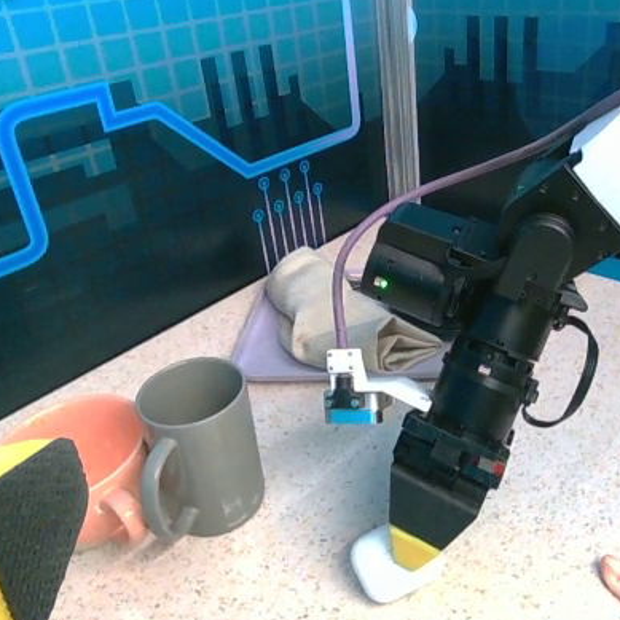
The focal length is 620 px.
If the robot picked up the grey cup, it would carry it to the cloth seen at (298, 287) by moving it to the right in the frame.
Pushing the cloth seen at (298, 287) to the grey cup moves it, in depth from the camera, closer
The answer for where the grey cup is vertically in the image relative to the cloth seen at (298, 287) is down.
